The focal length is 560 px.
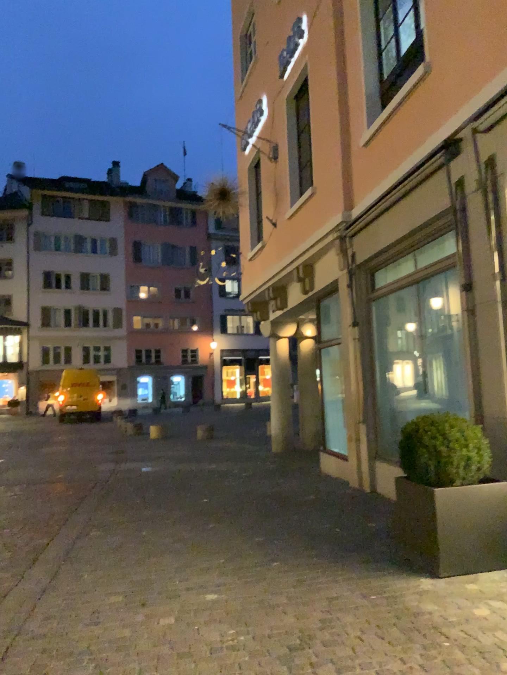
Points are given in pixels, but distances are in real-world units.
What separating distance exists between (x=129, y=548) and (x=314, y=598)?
78.2 inches

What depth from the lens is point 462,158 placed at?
4.56m

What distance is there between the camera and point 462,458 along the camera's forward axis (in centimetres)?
394

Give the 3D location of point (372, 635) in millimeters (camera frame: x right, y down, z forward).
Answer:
(622, 1585, 2920)

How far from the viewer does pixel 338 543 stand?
15.2 feet

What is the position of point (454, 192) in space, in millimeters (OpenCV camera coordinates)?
(1681, -1148, 4691)

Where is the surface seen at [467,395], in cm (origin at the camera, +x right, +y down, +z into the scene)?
(179, 54, 468)

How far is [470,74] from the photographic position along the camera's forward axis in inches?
175

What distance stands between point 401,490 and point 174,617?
73.7 inches

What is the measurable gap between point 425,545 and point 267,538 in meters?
1.53

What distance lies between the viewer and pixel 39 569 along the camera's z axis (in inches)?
171

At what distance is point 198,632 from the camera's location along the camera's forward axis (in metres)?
3.06

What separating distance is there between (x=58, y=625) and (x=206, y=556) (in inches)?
55.3

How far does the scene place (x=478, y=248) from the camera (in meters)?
4.53

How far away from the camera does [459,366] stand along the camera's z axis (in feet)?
15.7

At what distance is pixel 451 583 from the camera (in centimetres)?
358
